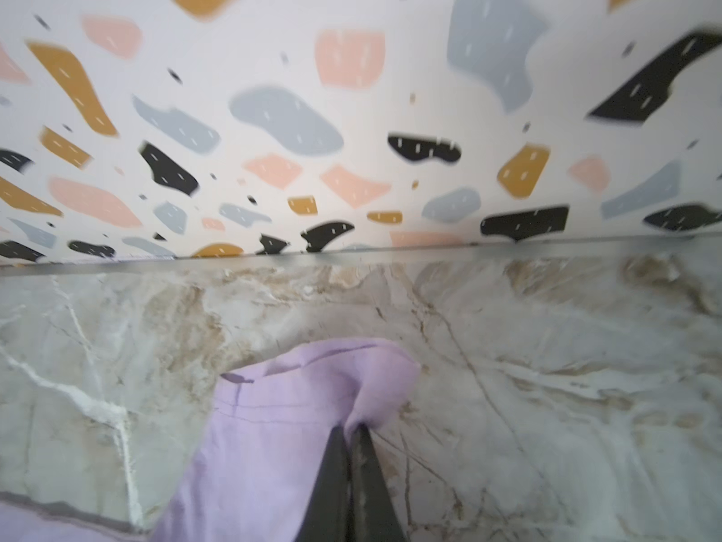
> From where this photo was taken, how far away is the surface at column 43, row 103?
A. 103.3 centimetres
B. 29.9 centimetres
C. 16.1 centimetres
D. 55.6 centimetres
C
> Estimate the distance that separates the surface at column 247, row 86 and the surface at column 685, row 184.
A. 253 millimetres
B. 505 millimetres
A
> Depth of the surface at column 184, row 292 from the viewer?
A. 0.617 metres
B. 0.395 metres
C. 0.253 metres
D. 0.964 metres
C
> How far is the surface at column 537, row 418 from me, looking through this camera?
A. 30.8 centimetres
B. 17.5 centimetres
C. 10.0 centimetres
B
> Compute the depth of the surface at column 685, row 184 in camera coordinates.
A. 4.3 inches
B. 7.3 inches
B
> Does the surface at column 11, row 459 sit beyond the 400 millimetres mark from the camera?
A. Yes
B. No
B
